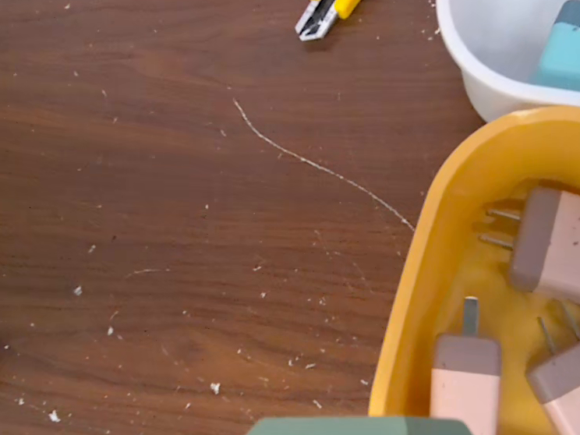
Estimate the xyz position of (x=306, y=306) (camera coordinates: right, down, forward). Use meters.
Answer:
(0.011, 0.046, 0.284)

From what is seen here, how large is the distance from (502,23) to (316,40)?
11.3cm

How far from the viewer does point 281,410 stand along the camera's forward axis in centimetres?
27.0

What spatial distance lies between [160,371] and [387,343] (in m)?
0.156

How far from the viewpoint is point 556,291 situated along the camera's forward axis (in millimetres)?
221

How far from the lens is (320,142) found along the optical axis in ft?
1.033

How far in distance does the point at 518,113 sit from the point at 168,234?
0.694 ft

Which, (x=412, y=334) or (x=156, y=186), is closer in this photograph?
(x=412, y=334)

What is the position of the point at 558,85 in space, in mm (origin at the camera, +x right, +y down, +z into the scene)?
(126, -57, 237)

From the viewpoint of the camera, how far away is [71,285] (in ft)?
1.112

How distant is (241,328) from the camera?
0.961 ft

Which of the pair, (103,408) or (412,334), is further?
(103,408)

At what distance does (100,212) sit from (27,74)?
13.6cm

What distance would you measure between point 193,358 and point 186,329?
0.66 inches

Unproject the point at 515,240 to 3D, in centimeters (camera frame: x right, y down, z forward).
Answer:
(10.3, 1.0, 23.0)

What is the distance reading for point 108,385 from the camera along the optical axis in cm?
30.8

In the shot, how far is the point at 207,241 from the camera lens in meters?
0.318

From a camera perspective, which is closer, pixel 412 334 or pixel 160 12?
pixel 412 334

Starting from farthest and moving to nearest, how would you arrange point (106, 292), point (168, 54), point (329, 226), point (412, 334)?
1. point (168, 54)
2. point (106, 292)
3. point (329, 226)
4. point (412, 334)

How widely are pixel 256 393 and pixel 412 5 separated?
0.234m

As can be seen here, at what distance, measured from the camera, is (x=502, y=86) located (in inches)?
8.11

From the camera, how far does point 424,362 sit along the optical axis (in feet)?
0.753

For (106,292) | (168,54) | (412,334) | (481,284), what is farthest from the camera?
(168,54)
